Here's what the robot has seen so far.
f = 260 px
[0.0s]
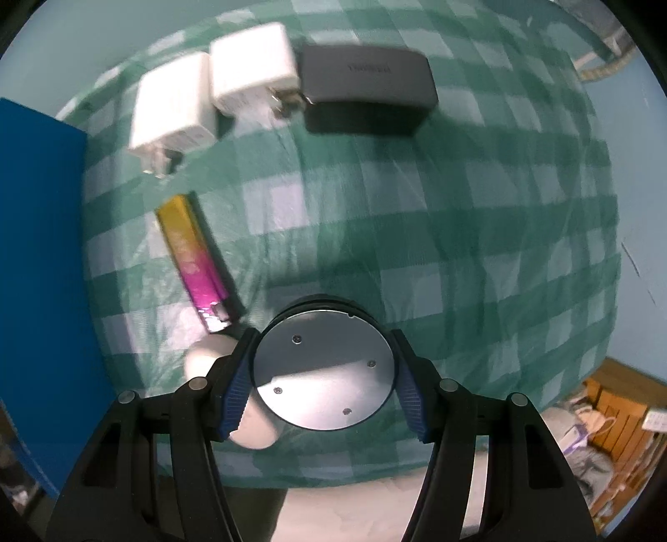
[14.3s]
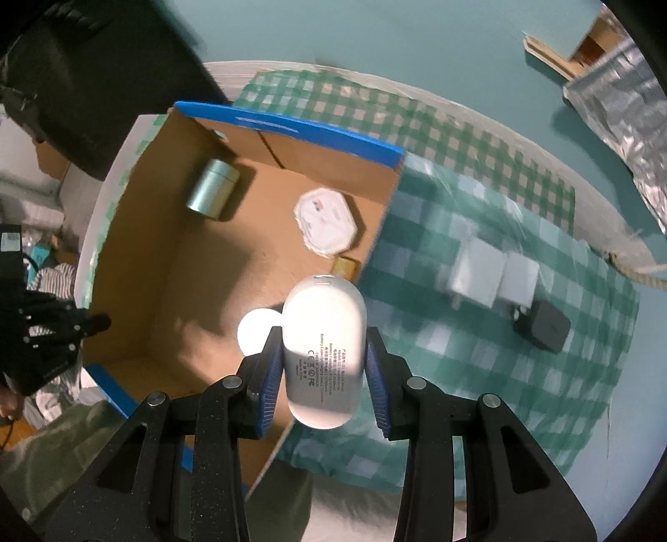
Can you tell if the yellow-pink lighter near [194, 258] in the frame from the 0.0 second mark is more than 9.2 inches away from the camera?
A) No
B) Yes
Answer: A)
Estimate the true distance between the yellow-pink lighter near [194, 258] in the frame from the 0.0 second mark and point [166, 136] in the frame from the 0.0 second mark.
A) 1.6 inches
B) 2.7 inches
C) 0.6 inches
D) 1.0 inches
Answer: B)
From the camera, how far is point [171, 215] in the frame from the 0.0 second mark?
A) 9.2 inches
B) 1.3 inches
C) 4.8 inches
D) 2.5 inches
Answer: C)
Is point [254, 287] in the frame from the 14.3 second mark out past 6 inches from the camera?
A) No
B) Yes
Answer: B)
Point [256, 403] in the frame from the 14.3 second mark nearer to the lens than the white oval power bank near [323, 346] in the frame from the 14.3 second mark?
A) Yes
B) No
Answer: A)
